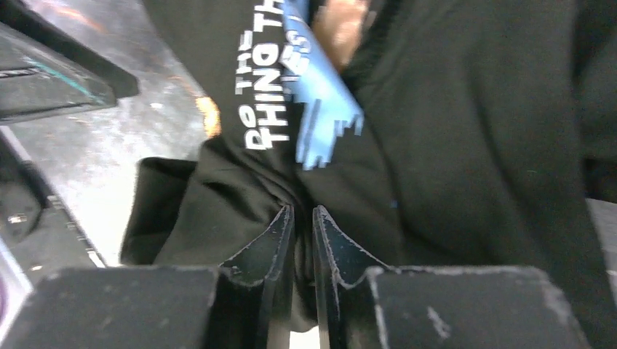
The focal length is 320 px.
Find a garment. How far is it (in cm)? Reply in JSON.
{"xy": [481, 78], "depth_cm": 15.2}
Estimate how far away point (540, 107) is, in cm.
14.4
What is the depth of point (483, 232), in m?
0.160
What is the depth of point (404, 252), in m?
0.165
